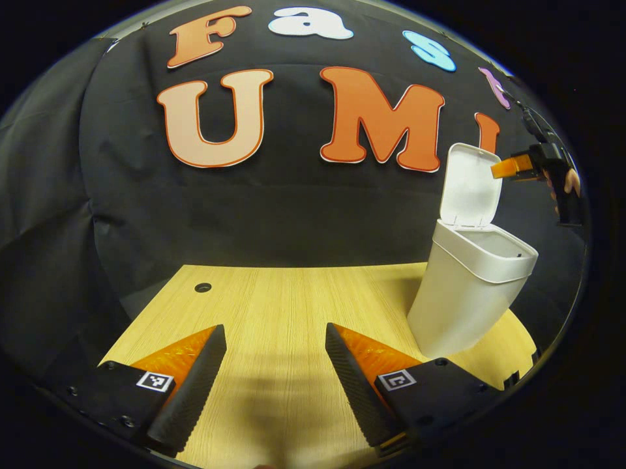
What's the z-distance of point (245, 225) from the camera? Reply in plain English. -> The depth is 550mm.
Which has the lower depth value, point (296, 245) or point (187, 308)? Reply in plain English. -> Should be point (187, 308).
Please tell me the depth of point (366, 93) as seen from the camera. Reply in plain English. -> It's about 410mm away.
Distance between point (187, 308) and point (157, 281) please
Reply in plain English. -> Estimated: 237mm.
